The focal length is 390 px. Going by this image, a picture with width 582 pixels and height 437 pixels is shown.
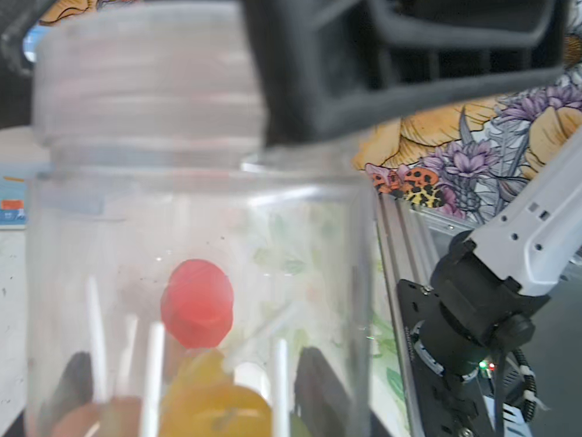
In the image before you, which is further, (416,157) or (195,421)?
(416,157)

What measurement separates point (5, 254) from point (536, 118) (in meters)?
0.787

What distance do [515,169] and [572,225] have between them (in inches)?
15.06

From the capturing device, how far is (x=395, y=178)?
783mm

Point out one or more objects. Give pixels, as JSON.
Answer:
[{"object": "clear jar", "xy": [195, 228]}]

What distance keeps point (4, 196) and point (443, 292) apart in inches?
19.58

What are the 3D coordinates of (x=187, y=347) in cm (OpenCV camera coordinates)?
(-1.5, 1.7, 5.8)

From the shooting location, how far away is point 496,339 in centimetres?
44.9

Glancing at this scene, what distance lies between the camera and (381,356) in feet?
1.730

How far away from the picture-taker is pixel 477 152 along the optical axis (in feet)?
2.426

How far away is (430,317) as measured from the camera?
0.523 m

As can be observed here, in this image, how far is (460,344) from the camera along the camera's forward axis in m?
0.489

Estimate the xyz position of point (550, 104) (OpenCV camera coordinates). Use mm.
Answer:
(379, -169, 683)

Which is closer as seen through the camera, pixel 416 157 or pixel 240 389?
pixel 240 389

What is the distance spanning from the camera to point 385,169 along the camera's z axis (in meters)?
0.776

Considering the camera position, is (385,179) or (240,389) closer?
(240,389)

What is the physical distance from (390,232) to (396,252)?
0.045 metres

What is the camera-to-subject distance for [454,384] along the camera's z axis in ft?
1.677
